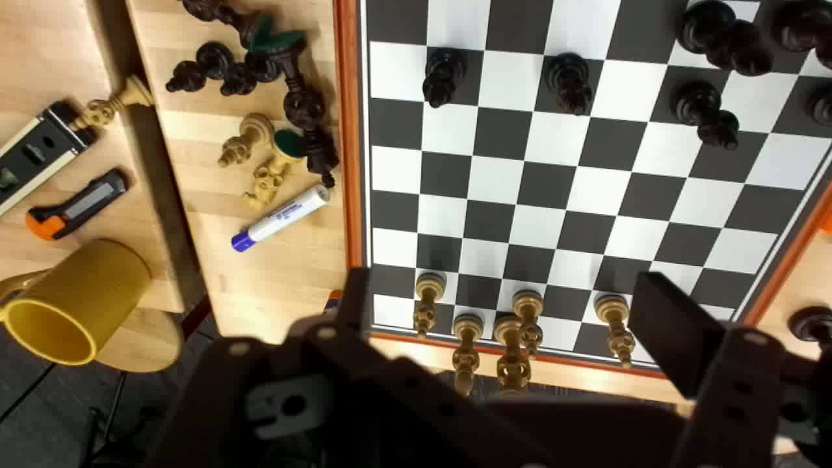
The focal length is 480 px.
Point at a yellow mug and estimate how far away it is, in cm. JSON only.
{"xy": [67, 303], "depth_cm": 43.9}
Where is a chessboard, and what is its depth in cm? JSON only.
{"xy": [527, 197], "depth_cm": 38.3}
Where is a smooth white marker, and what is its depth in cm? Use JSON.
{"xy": [313, 199], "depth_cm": 41.2}
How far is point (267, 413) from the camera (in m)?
0.107
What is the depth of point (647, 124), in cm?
33.7
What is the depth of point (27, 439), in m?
2.699
